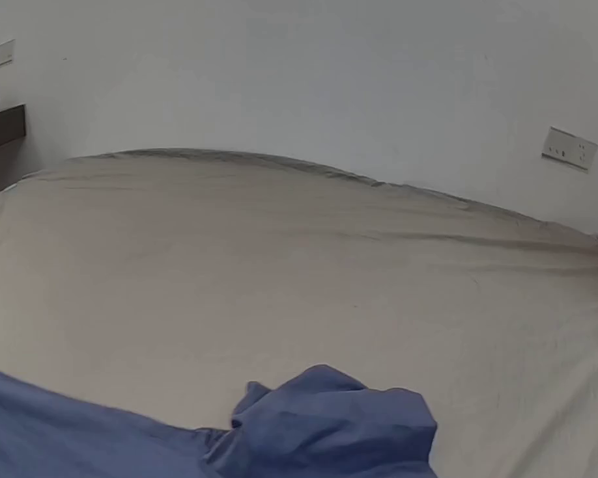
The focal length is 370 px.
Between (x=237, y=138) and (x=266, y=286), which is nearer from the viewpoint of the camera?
(x=266, y=286)

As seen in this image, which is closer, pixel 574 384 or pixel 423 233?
pixel 574 384

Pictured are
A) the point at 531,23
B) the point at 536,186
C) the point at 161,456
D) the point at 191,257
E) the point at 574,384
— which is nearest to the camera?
the point at 161,456

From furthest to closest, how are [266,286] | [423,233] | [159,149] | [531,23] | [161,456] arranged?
[159,149] → [531,23] → [423,233] → [266,286] → [161,456]

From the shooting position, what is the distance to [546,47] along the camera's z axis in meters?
0.850

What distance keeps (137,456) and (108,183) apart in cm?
89.1

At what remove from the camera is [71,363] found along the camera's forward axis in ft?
1.247

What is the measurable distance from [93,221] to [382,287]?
2.035 feet

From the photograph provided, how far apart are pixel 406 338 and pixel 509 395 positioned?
148 mm

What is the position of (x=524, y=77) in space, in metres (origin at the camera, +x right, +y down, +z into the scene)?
(0.610, -0.516, 0.905)

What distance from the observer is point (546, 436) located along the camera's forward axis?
0.291m

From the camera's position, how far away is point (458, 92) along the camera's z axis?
3.209 feet

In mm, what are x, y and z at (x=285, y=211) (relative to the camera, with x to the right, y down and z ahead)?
(-30, -59, 814)

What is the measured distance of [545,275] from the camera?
64.9cm

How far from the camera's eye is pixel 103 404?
1.087 feet

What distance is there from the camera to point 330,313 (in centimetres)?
48.5

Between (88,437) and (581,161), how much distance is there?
1337 mm

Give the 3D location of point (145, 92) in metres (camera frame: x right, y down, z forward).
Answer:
(-0.538, -0.516, 1.192)

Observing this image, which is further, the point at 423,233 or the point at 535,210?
the point at 535,210

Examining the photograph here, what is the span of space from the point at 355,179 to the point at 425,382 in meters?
0.815

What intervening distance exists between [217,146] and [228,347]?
92.6 cm

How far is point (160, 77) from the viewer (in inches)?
45.64

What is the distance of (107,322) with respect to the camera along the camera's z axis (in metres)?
0.451
